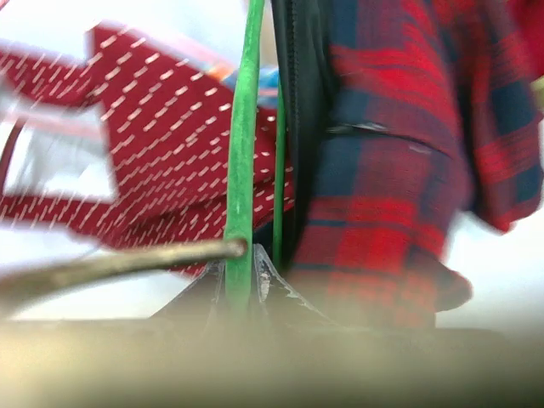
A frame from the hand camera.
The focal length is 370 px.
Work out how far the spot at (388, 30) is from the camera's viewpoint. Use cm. 17.6
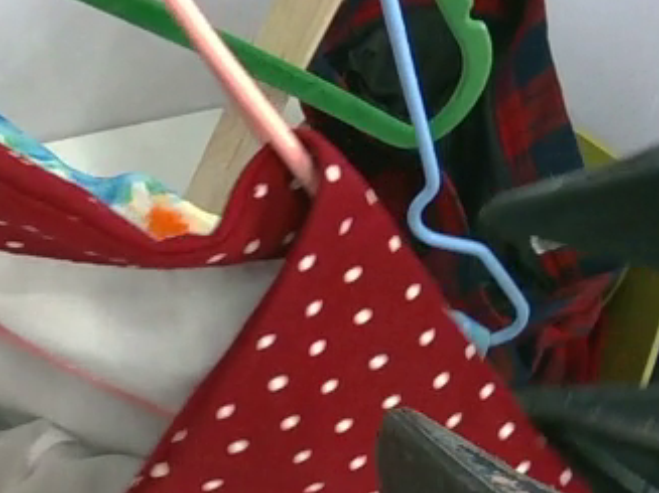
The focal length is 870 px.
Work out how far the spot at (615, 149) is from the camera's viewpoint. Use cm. 88.4
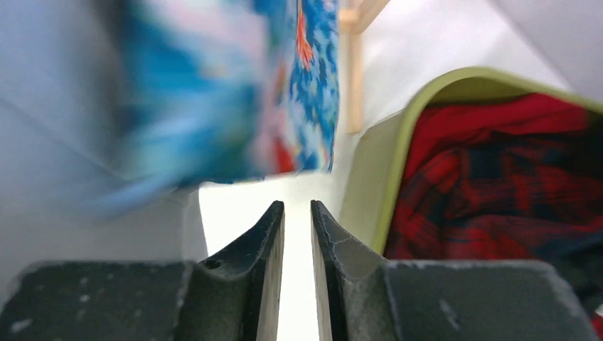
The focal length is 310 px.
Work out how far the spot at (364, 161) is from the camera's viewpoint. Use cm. 33.7
